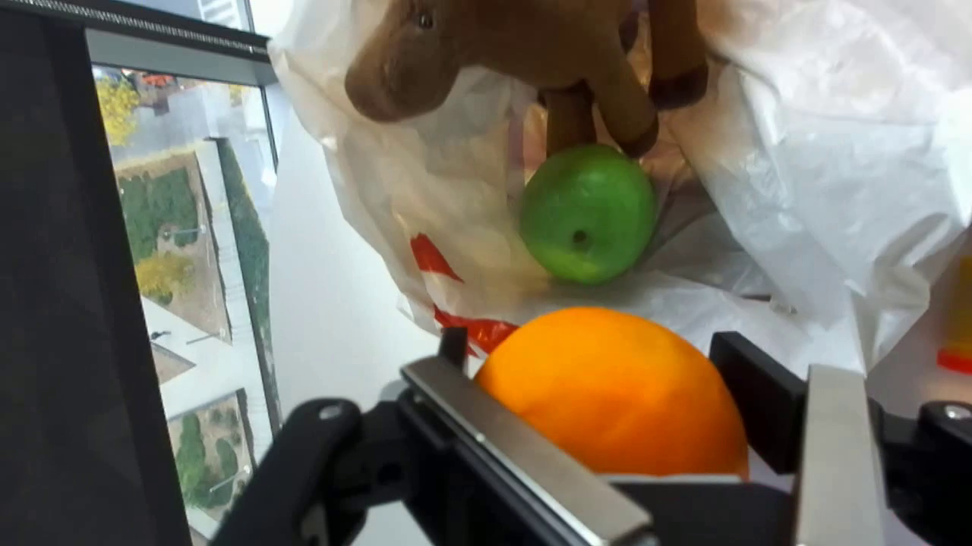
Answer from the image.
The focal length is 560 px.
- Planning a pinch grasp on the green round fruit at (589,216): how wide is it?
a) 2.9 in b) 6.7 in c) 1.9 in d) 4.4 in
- a)
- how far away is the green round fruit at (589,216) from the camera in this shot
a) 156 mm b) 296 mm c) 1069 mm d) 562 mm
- b)
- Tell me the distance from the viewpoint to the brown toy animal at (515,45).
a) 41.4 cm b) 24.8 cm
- b)
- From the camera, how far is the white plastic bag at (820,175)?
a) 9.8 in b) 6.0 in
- a)
